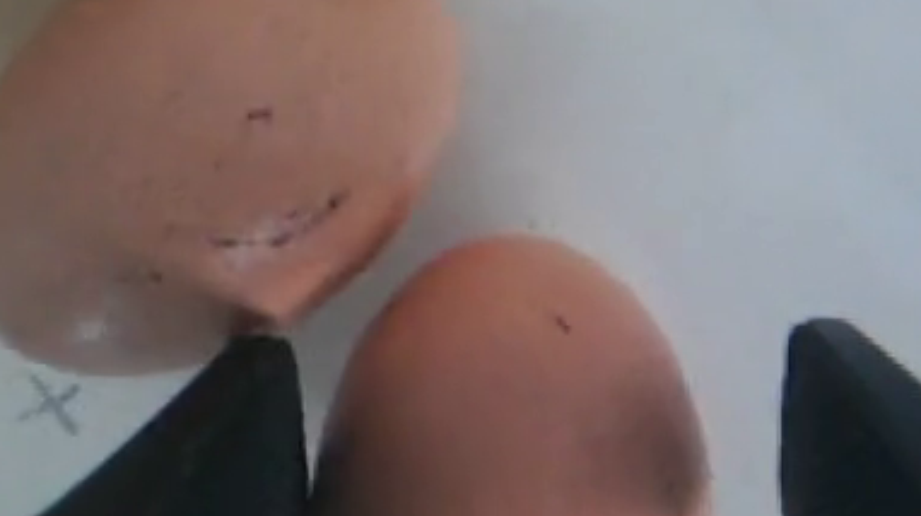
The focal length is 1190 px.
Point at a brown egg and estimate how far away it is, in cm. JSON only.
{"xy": [514, 483], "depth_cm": 10.9}
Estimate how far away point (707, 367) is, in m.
0.160
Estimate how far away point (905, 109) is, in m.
0.158
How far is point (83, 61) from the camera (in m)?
0.114
